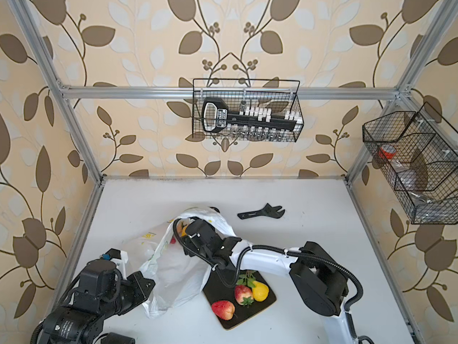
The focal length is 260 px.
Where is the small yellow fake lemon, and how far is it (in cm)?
(261, 291), 83.8 cm
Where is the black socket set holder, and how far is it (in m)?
(216, 115), 0.855 m
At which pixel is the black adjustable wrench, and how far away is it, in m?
(276, 212), 1.095 m
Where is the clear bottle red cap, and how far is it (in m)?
(418, 199), 0.733 m
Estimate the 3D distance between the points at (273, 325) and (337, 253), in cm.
37.1
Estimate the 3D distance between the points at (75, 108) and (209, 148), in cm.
54.5
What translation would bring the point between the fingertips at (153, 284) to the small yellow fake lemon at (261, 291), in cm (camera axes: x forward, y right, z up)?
14.2, 31.3, -6.6
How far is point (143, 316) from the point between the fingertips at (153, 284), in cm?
8.7
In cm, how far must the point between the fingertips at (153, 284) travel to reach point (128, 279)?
10.6
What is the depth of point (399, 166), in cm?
83.0
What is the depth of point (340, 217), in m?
1.092
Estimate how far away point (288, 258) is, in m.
0.551
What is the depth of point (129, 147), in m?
1.137
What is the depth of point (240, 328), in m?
0.818
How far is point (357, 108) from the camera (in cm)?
100.0
